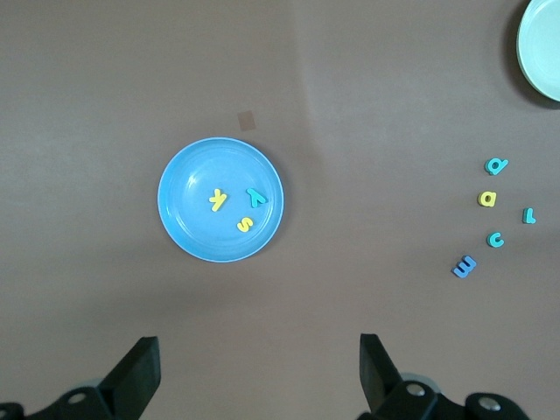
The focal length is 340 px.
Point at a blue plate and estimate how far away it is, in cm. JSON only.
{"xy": [222, 164], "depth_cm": 54.3}
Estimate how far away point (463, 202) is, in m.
0.56
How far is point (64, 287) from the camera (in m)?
0.57
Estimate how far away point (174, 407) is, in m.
0.60
